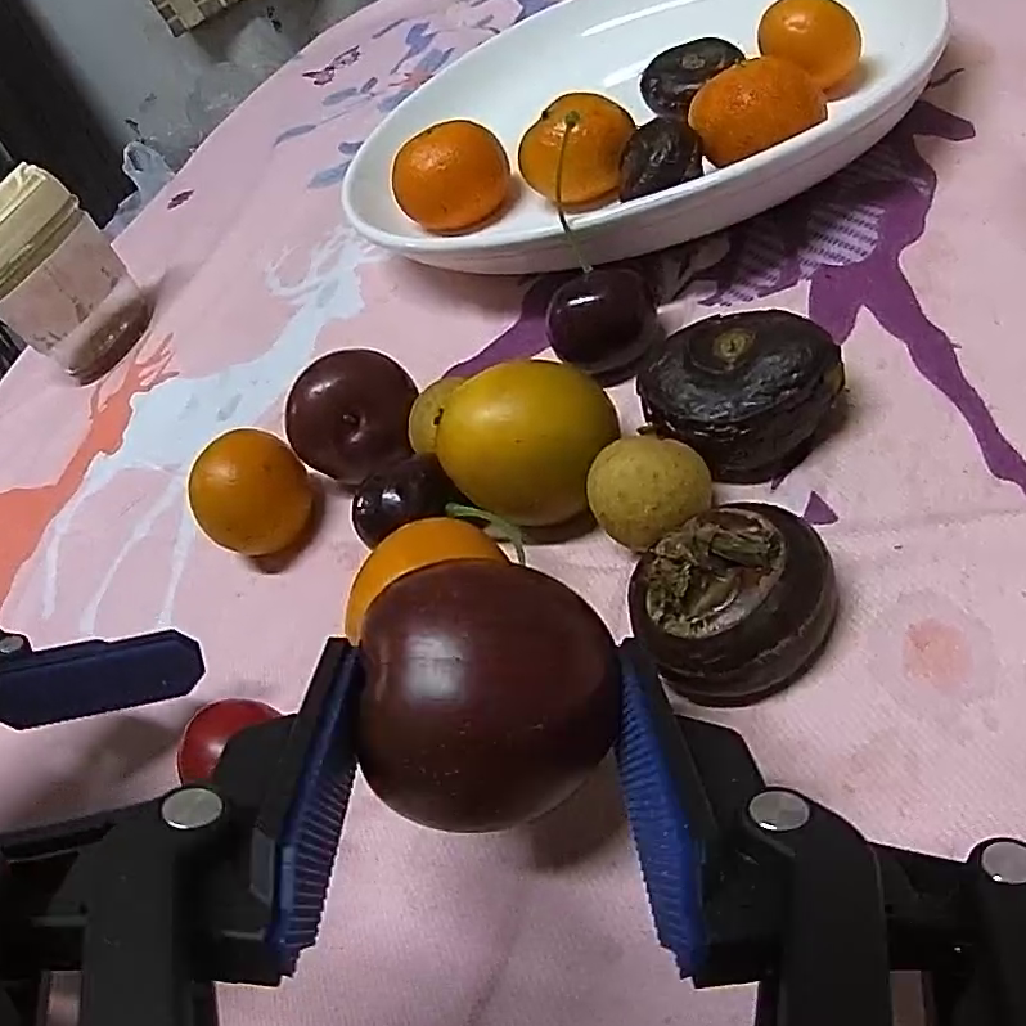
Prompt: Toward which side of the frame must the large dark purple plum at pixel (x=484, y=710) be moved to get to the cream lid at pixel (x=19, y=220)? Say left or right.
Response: Left.

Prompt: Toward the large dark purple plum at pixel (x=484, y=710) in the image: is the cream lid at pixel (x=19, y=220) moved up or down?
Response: Down.

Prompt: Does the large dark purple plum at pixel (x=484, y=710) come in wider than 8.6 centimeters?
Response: Nope.

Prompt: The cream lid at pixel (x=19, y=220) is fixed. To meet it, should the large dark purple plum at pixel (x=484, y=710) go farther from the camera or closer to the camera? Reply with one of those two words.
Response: Farther.

